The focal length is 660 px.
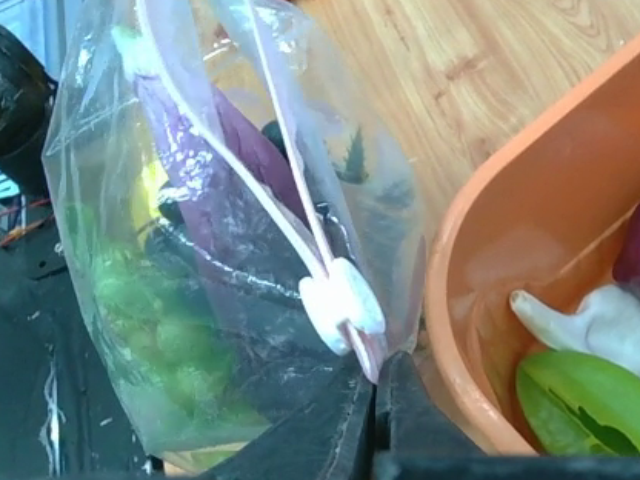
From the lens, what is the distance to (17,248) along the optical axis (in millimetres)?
571

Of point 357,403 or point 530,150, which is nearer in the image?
point 357,403

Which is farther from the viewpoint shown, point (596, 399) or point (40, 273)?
point (40, 273)

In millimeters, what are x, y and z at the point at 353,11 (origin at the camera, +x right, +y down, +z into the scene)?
(31, -199, 591)

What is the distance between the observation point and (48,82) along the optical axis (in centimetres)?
54.5

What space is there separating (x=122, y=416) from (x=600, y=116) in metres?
0.355

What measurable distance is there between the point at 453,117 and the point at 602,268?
195mm

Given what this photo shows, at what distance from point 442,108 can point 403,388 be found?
0.415m

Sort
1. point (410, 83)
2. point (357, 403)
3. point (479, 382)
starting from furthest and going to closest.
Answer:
point (410, 83) > point (479, 382) > point (357, 403)

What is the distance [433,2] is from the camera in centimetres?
56.2

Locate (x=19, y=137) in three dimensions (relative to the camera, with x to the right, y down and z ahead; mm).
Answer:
(-218, -74, 521)

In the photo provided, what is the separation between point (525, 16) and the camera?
0.517 m

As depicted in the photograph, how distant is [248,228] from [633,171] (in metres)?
0.233

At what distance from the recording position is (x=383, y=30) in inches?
22.22

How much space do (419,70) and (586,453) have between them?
34.2 cm

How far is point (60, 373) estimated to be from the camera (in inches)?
19.23

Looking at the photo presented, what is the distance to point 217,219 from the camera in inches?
5.74

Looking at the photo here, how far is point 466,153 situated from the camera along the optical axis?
46.7 cm

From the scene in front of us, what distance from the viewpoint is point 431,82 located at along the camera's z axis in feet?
1.689

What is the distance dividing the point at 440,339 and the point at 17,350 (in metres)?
0.398

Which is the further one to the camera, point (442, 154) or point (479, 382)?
point (442, 154)

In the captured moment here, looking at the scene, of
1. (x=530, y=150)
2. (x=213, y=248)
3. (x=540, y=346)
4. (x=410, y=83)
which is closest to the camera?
(x=213, y=248)

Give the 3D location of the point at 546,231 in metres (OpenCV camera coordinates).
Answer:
(0.104, -0.004, 0.292)
